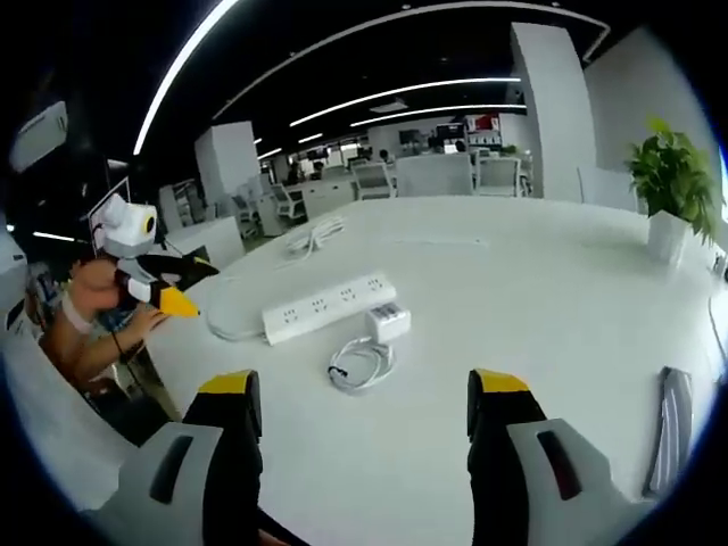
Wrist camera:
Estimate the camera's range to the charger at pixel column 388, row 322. 27.6 cm
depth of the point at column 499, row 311 29.3 cm
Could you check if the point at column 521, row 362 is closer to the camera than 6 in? no
